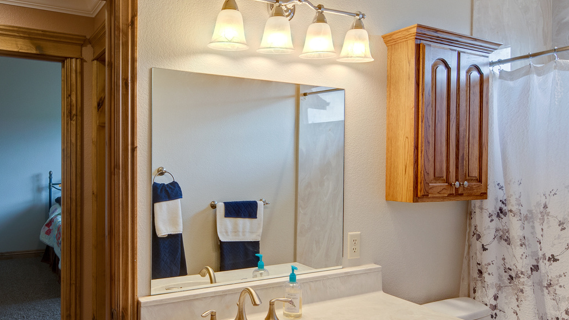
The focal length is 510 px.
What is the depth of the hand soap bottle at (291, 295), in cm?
183.8
